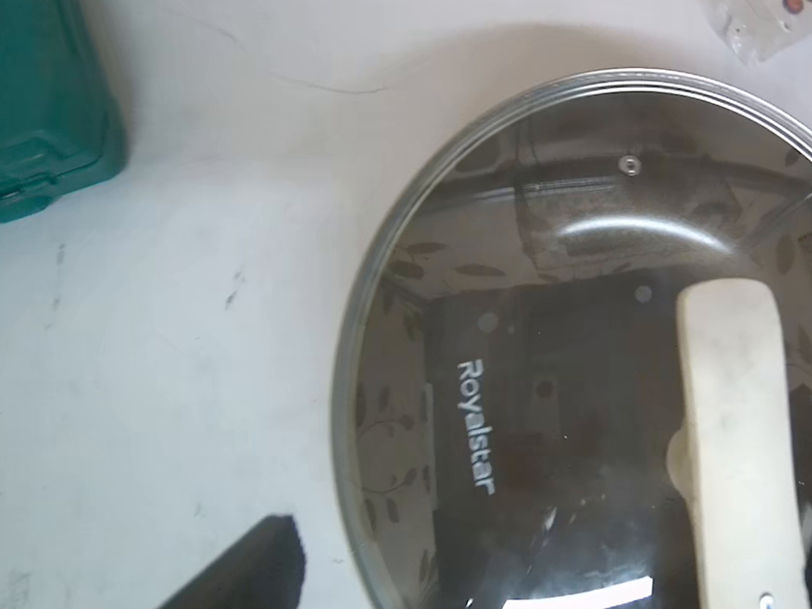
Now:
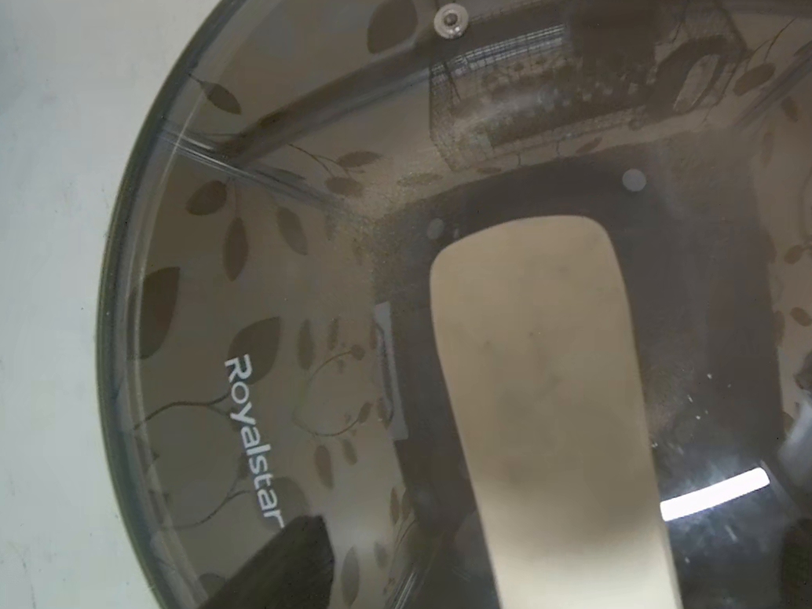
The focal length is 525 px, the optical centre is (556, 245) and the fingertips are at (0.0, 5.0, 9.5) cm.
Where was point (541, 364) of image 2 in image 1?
[744, 354]
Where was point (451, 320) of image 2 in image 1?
[696, 325]
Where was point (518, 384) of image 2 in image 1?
[731, 366]
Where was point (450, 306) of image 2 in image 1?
[696, 314]
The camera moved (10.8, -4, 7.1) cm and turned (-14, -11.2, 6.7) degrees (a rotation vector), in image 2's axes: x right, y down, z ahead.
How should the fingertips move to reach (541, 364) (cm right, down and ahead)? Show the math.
Same point in image 1: (744, 354)
Lens distortion: small
Corrected for the turn = (744, 354) rotated by (14, 11.2, -6.7) degrees = (871, 197)
Shift in x = 871 − 541 = 330 px
Pixels from centre = 871 − 556 = 315 px
Depth = (focal length × move right − pixels from centre × move ahead) / shift = (525 × 10.8 − 315 × 7.1) / 330 = (5670 − 2236.5) / 330 = 3433.5 / 330 = 10.4 cm
Right of the camera ≈ -0.3 cm
Down from the camera ≈ 2.2 cm
Offset = (right, down, depth) − fingertips = (-0.3, 2.2, 10.4) − (0.0, 5.0, 9.5) = (-0.3, -2.8, 0.9) cm
Between the fingers? no
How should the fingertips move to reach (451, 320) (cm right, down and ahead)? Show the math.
Same point in image 1: (696, 325)
Lens distortion: small
Corrected for the turn = (696, 325) rotated by (14, 11.2, -6.7) degrees = (815, 173)
Shift in x = 815 − 451 = 364 px
Pixels from centre = 815 − 556 = 259 px
Depth = (focal length × move right − pixels from centre × move ahead) / shift = (525 × 10.8 − 259 × 7.1) / 364 = (5670 − 1838.9) / 364 = 3831.1 / 364 = 10.5 cm
Right of the camera = (x − centre x) × depth / focal length = (451 − 556) × 10.5 / 525 = -2.1 cm
Down from the camera = (y − centre y) × depth / focal length = (320 − 245) × 10.5 / 525 = 1.5 cm
Offset = (right, down, depth) − fingertips = (-2.1, 1.5, 10.5) − (0.0, 5.0, 9.5) = (-2.1, -3.5, 1.0) cm
Between the fingers? no
